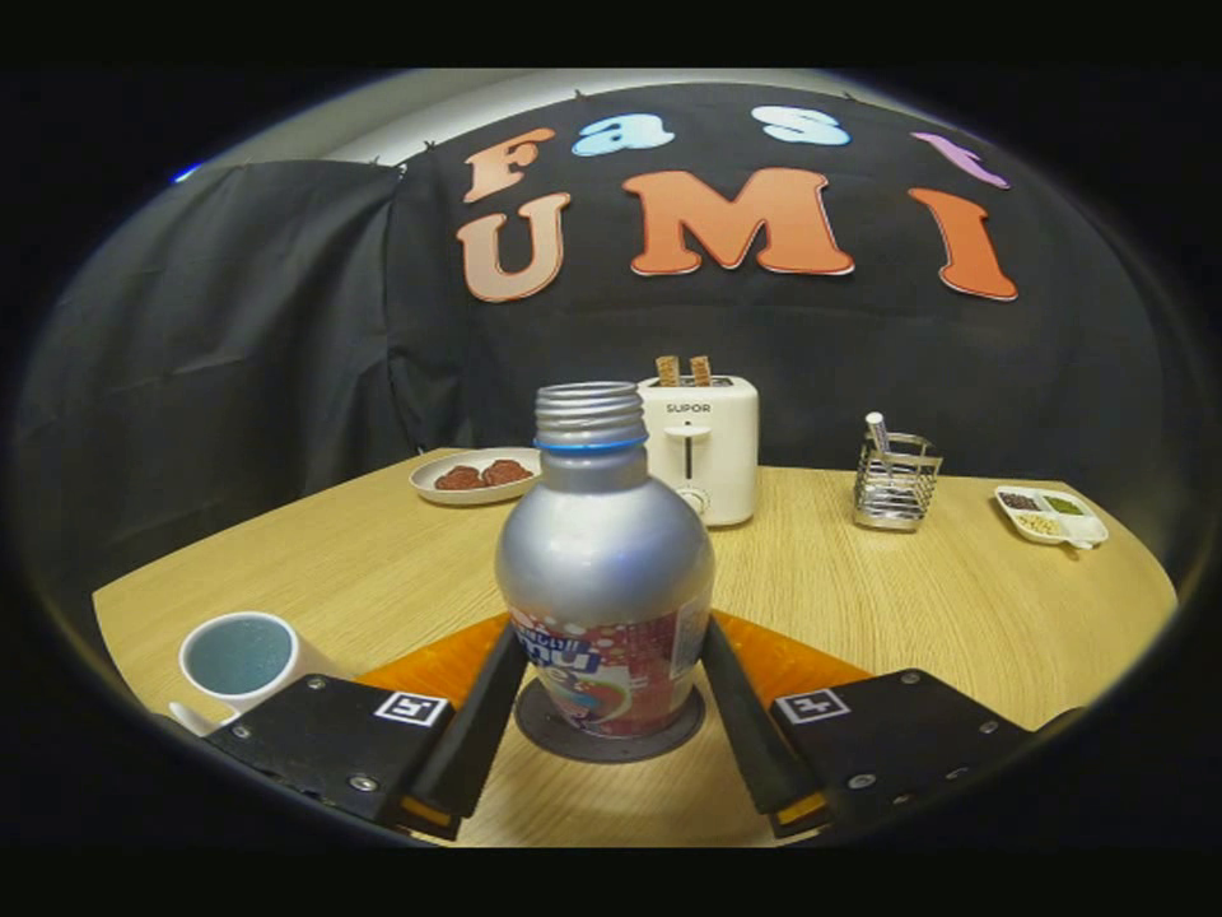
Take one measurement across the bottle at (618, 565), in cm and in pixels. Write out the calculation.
True size ~ 6.2 cm
Edges: (498, 551), (713, 576)
Apparent size = sqrt((713 - 498)**2 + (576 - 551)**2) = 216 px
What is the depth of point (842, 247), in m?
0.486
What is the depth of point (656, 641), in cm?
11.0
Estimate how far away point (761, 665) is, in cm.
10.5
